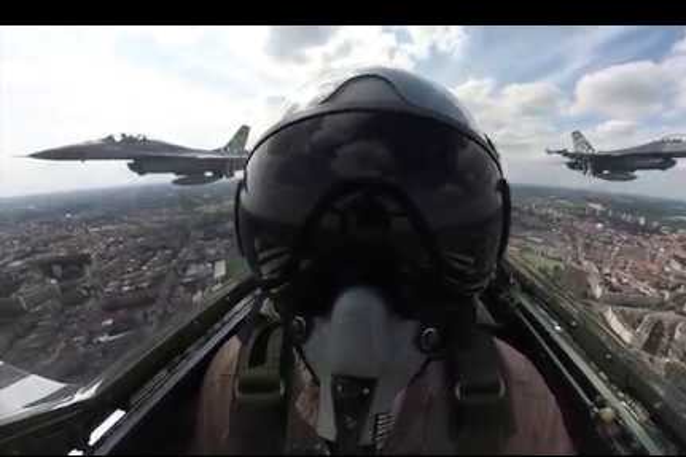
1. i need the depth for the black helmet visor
~39.2 cm.
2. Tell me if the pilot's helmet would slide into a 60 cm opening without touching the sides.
Yes.
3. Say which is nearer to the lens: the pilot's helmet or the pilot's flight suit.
The pilot's helmet.
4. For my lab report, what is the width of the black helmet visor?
~26.2 cm.
